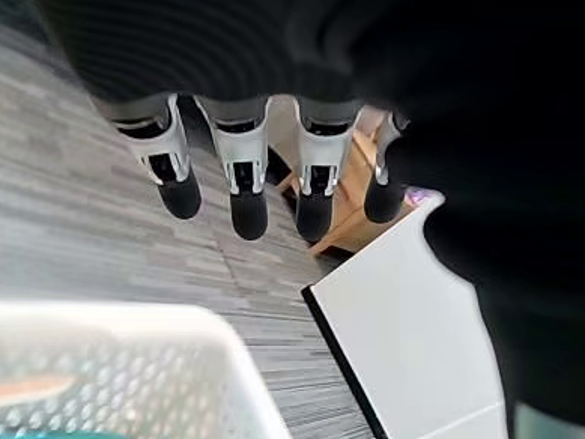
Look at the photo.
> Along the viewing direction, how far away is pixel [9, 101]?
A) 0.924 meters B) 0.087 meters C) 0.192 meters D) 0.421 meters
A) 0.924 meters
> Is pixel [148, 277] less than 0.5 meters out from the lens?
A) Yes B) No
B) No
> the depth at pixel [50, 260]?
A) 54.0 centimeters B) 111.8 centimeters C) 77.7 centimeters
C) 77.7 centimeters
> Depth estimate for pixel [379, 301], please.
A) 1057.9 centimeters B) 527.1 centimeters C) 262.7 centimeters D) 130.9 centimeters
D) 130.9 centimeters
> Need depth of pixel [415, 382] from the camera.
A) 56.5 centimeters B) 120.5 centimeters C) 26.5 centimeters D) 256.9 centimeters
B) 120.5 centimeters
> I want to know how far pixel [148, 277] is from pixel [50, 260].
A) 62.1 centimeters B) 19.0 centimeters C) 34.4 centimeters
B) 19.0 centimeters
